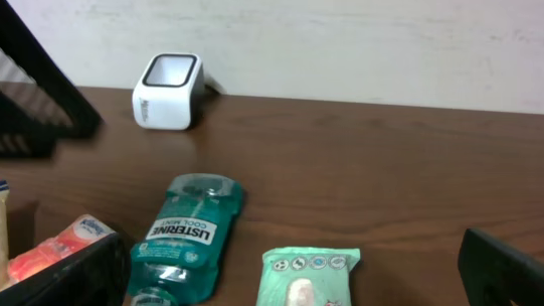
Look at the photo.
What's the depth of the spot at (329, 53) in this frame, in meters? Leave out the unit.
0.556
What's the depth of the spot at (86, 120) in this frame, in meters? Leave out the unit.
0.153
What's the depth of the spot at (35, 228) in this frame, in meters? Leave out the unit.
0.337
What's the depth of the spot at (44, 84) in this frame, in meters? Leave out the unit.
0.141
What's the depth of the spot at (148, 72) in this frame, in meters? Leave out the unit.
0.513
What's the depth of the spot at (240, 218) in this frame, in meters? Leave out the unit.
0.344
